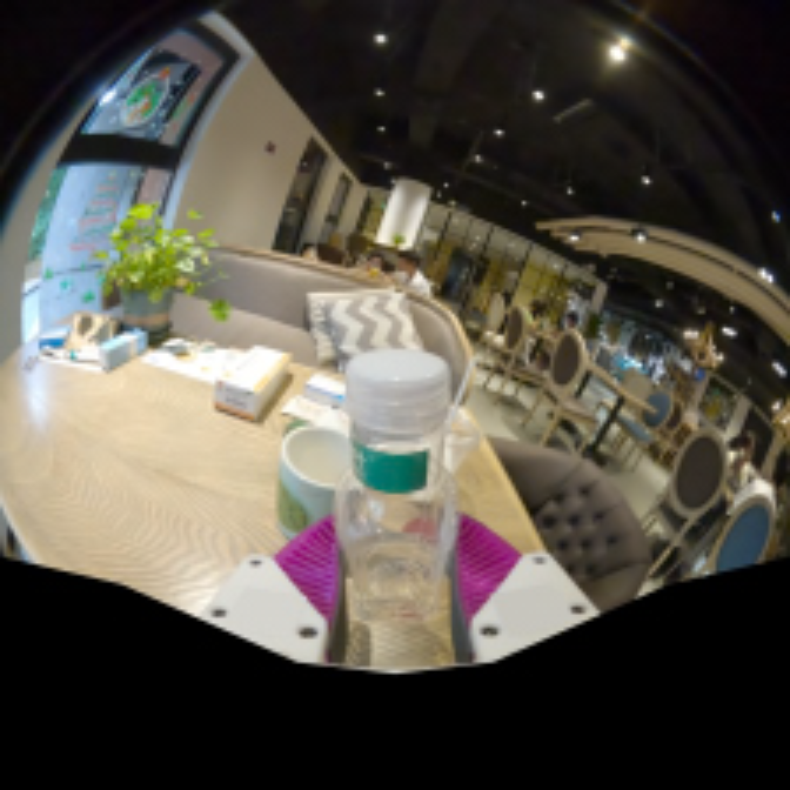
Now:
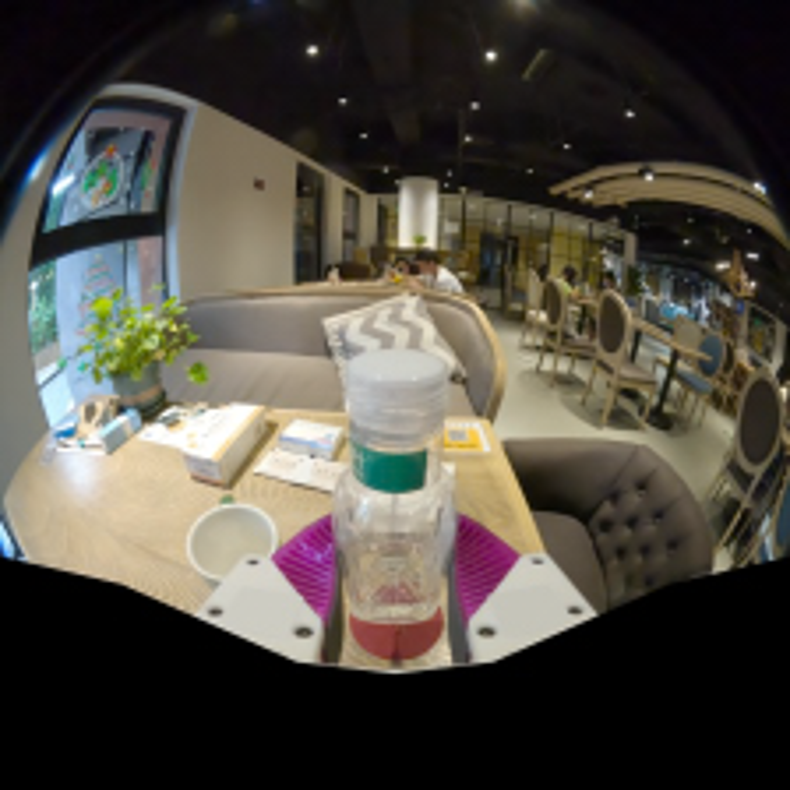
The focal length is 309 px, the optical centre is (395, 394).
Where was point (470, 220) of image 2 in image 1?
[450, 233]
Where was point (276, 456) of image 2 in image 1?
[300, 402]
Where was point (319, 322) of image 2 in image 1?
[304, 295]
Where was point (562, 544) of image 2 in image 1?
hidden
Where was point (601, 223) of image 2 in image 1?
[576, 267]
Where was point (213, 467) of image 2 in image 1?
[249, 399]
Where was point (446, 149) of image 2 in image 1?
[450, 162]
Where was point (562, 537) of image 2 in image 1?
hidden
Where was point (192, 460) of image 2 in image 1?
[225, 388]
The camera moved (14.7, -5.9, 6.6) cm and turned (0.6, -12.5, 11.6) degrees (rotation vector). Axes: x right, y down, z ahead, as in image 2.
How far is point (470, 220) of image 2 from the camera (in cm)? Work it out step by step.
Match in image 1: (450, 233)
Lens distortion: too large to triangulate
Depth ≈ 538.7 cm
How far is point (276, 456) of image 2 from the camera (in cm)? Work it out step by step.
Match in image 1: (300, 402)
Lens distortion: too large to triangulate
Depth ≈ 45.5 cm
